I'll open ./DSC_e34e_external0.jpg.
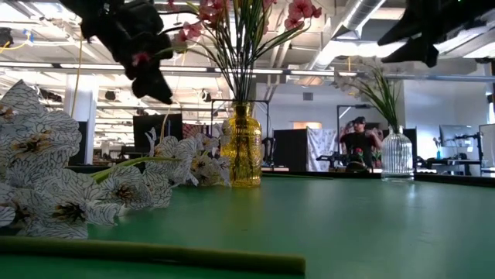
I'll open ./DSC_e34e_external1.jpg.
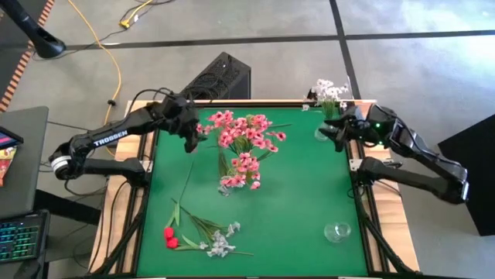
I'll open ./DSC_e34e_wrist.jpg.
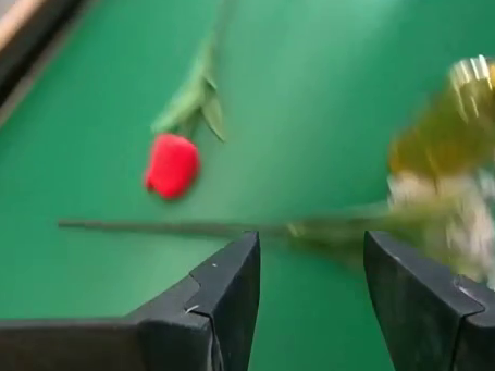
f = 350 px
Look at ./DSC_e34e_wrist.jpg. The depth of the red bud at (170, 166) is 26.2 centimetres.
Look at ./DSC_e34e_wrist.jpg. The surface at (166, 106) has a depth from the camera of 30.3 centimetres.
